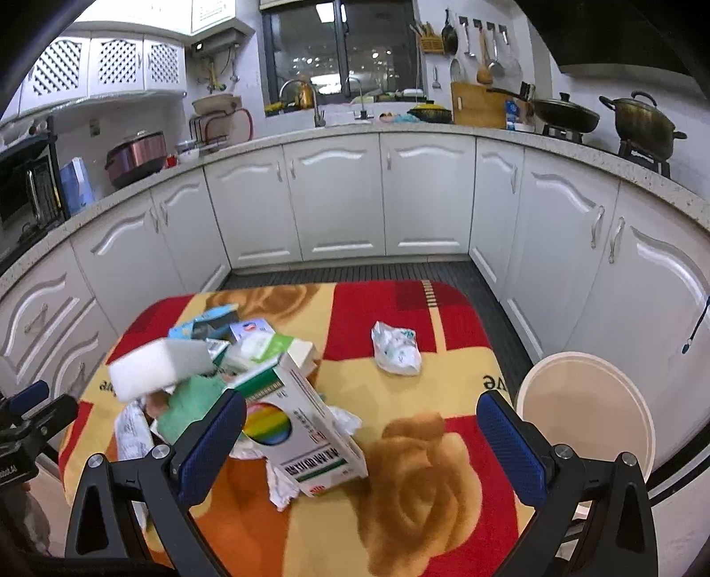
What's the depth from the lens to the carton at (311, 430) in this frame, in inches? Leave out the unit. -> 6.2
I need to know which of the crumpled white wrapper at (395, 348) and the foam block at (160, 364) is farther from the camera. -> crumpled white wrapper
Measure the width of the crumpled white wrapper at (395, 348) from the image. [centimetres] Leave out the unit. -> 4.8
